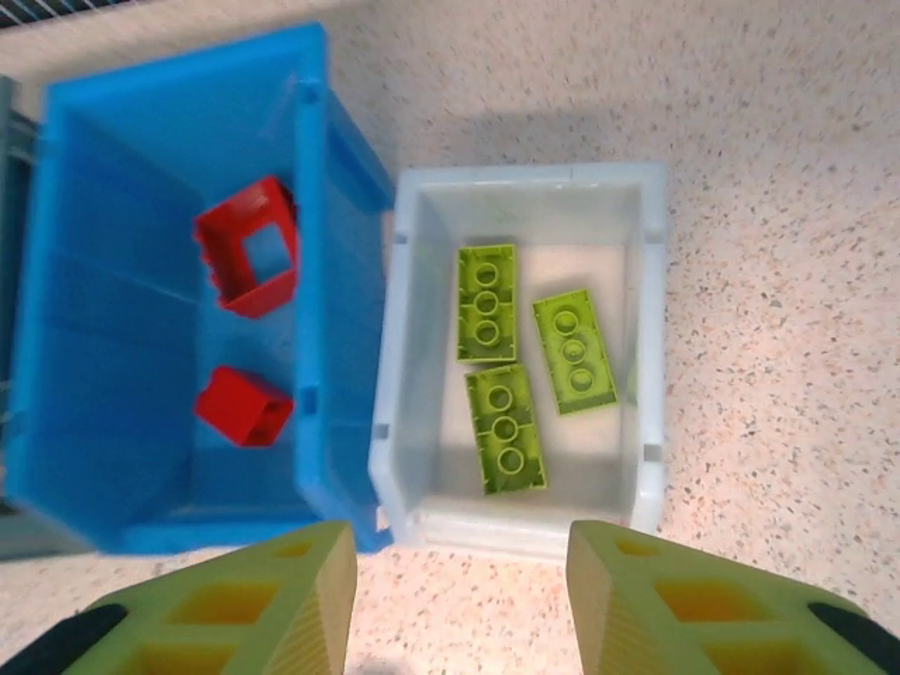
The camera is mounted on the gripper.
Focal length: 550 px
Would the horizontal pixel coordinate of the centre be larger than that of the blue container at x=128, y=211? yes
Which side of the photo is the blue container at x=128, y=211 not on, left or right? right
